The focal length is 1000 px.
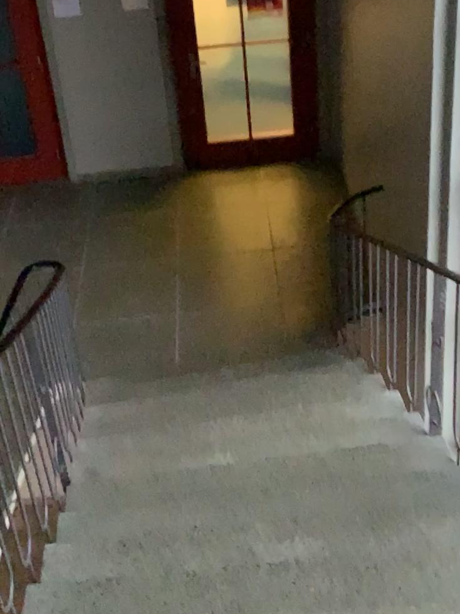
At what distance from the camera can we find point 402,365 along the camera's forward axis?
4.92 m

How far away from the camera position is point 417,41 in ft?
15.4

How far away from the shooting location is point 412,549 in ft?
11.2

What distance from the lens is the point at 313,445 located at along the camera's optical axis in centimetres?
446

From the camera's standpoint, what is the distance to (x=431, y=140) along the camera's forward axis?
4.70 meters

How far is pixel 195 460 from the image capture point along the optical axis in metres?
4.43

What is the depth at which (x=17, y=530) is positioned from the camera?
3.13 metres

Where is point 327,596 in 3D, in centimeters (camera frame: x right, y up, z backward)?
(29, -85, -312)

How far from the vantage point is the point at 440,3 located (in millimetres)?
4367

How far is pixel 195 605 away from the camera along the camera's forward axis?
3128mm
